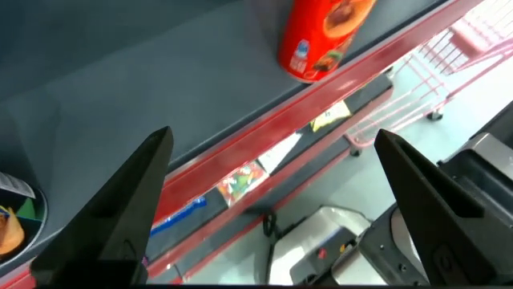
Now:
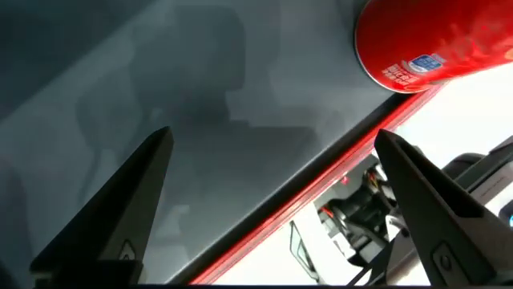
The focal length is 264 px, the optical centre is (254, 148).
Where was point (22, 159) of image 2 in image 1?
[64, 95]
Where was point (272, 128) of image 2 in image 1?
[228, 92]
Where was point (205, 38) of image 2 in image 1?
[194, 45]
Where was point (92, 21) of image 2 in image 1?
[130, 32]
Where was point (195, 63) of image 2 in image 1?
[186, 56]
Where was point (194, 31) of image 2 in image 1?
[188, 42]
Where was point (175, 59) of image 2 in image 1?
[175, 53]
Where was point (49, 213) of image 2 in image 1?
[70, 127]
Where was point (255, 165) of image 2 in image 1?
[215, 112]
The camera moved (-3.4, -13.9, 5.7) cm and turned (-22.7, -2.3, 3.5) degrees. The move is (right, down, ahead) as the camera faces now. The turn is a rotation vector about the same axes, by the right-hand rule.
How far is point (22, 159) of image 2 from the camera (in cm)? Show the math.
Match in image 1: (64, 95)
Lens distortion: small
Corrected for the turn = (64, 95) rotated by (22.7, 2.3, -3.5) degrees = (43, -12)
Parallax in y = -12 − 159 = -171 px
Pixels from centre = -12 − 148 = -160 px
Depth = (focal length × move down − pixels from centre × move ahead) / parallax = (264 × (-13.9) − (-160) × 5.7) / (-171) = (-3669.6 − (-912)) / (-171) = -2757.6 / (-171) = 16.1 cm
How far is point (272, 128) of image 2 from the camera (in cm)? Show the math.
Match in image 1: (228, 92)
Lens distortion: small
Corrected for the turn = (228, 92) rotated by (22.7, 2.3, -3.5) degrees = (227, -32)
Parallax in y = -32 − 128 = -160 px
Pixels from centre = -32 − 148 = -180 px
Depth = (focal length × move down − pixels from centre × move ahead) / parallax = (264 × (-13.9) − (-180) × 5.7) / (-160) = (-3669.6 − (-1026)) / (-160) = -2643.6 / (-160) = 16.5 cm
